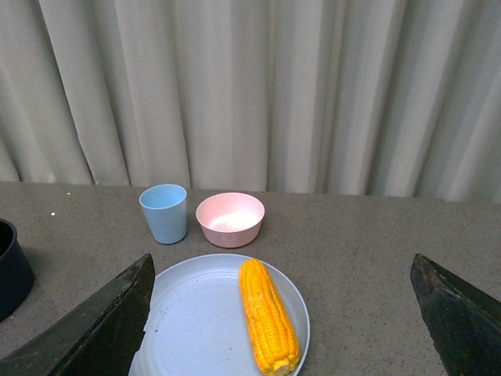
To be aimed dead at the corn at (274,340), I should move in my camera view down.
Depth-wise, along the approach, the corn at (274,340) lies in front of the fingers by thirteen centimetres.
